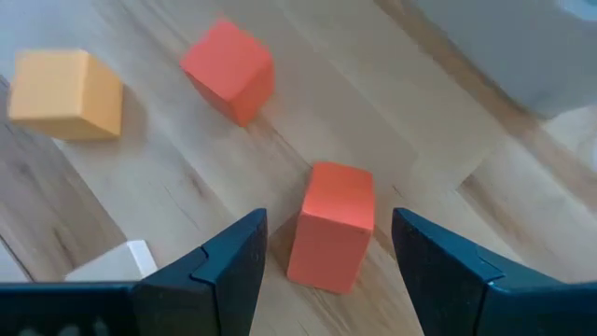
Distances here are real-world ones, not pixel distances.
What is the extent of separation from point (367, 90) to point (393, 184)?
5.1 centimetres

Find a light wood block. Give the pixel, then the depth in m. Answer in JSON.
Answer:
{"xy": [115, 261], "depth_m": 0.127}

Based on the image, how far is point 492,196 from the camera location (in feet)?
0.482

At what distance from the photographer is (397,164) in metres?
0.150

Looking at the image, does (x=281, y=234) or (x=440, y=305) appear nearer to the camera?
(x=440, y=305)

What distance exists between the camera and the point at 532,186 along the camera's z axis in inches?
5.83

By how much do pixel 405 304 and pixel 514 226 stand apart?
0.065 meters

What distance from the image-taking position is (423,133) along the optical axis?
0.504 ft

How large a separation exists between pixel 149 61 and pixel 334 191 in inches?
4.71

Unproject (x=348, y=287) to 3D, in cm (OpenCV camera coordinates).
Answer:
(1.9, 5.2, 13.3)

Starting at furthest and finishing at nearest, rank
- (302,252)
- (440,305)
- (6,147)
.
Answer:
(6,147) → (302,252) → (440,305)

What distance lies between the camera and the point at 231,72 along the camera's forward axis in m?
0.128

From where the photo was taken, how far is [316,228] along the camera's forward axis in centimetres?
12.1

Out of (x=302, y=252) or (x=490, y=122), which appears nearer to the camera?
(x=302, y=252)

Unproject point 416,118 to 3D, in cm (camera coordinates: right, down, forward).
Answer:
(5.8, -2.6, 15.5)

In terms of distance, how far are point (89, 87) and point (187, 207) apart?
0.220ft

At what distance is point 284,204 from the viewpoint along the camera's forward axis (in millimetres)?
145

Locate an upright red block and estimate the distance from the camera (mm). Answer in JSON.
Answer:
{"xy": [332, 229], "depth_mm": 120}

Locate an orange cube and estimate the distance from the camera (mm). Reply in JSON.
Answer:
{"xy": [64, 93], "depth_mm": 124}

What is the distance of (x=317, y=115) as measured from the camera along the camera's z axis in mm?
155

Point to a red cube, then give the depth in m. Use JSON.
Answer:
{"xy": [229, 68], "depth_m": 0.128}
